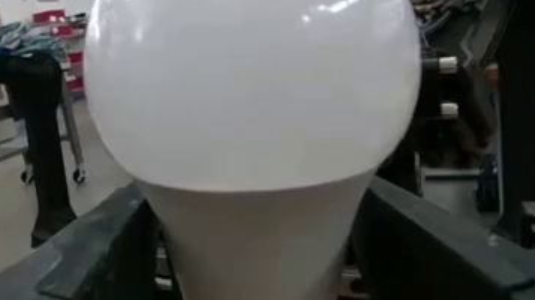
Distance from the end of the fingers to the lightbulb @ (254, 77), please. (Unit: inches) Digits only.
1.9

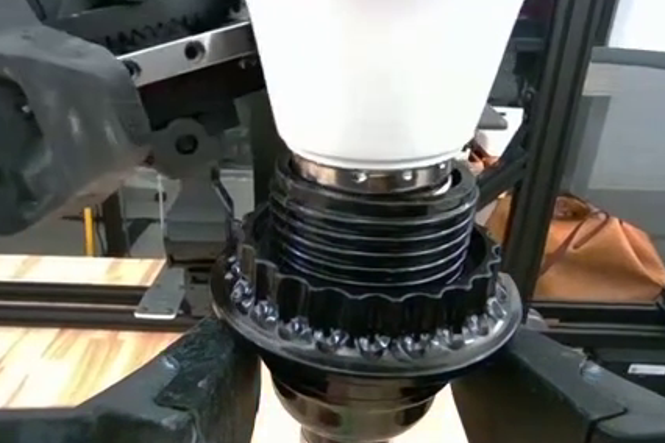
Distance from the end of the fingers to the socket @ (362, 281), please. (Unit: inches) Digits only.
1.4

